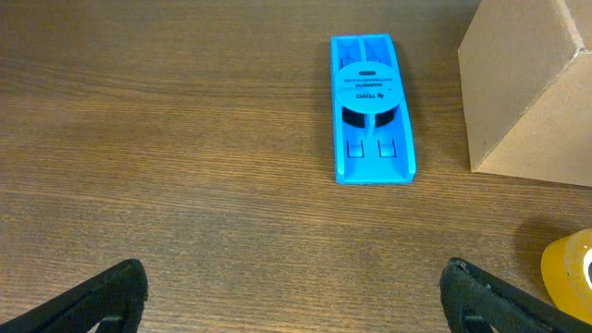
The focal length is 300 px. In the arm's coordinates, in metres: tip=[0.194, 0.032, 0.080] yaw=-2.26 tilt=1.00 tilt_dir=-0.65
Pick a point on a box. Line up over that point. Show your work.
Box: pixel (524, 51)
Spot straight below the gripper: (306, 307)
Gap right in the picture ≈ 0.128 m
Gap up in the picture ≈ 0.124 m
Picture right, in the arm's axes = (cos(yaw), sin(yaw)) = (cos(-2.26), sin(-2.26)) = (-0.636, -0.772)
Picture up, in the arm's axes = (-sin(yaw), cos(yaw)) = (0.772, -0.636)
Move = gap right * picture right + gap up * picture up = 0.128 * (-0.636, -0.772) + 0.124 * (0.772, -0.636) = (0.014, -0.178) m
New position = tip + move = (0.194, 0.032) + (0.014, -0.178) = (0.208, -0.146) m
Length of the move = sqrt(0.014^2 + (-0.178)^2) = 0.179 m
Already lined up (within 0.02 m)? 0.179 >= 0.02, so no
